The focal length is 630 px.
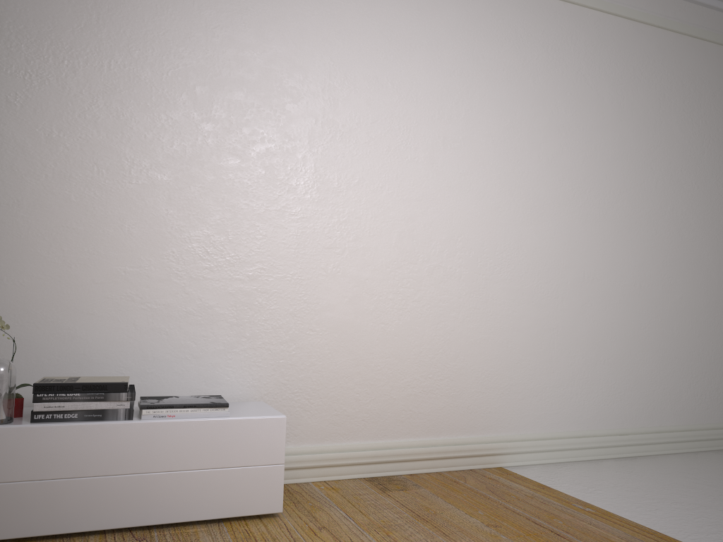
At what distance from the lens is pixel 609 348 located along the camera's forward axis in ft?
13.2

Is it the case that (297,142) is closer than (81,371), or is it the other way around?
(81,371)

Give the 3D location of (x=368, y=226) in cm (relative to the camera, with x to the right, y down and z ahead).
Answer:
(-10, -24, 340)

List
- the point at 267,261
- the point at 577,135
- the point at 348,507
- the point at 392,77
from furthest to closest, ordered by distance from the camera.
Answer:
the point at 577,135 > the point at 392,77 > the point at 267,261 > the point at 348,507

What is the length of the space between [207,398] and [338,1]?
2195 millimetres

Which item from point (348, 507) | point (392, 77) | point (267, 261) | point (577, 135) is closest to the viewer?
point (348, 507)

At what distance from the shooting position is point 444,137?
3.61 meters

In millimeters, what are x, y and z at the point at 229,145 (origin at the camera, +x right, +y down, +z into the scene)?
(-783, -633, 3125)

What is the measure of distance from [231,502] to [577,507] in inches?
61.3

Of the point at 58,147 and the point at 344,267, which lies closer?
the point at 58,147

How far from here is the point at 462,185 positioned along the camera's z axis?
364 centimetres

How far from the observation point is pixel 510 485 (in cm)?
323

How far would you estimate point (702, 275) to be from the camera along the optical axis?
4.37 m

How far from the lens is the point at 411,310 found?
11.4ft

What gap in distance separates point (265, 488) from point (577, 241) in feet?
8.02

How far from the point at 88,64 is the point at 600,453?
11.8 feet

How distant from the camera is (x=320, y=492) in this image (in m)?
3.00

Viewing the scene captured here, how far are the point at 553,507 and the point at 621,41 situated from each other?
3.05m

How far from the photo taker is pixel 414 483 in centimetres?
322

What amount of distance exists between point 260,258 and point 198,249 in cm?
30

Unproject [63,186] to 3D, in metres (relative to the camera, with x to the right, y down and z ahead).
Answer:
(-1.46, -0.38, 2.82)

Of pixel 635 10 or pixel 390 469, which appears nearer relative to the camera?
pixel 390 469

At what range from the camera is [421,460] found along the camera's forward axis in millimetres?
3426
